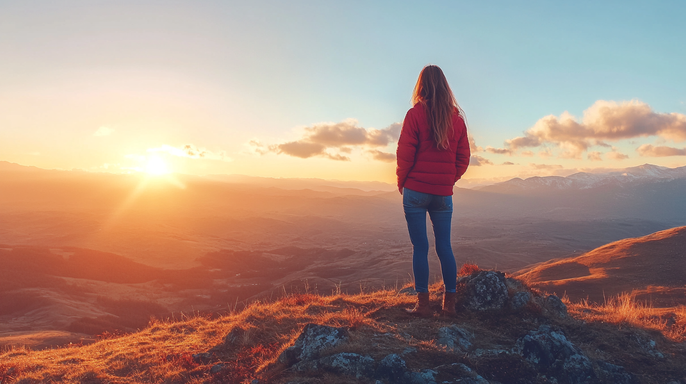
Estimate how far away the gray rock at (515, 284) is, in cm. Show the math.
Opposite edges: (505, 281), (527, 289)
True span ≈ 40.1 cm
Span in the image = √((527 − 505)² + (289 − 281)²) = 23 px
Focal length ≈ 340 px
Distance = focal length × true span / span in the image = 340 × 40.1 / 23 = 592.8 cm
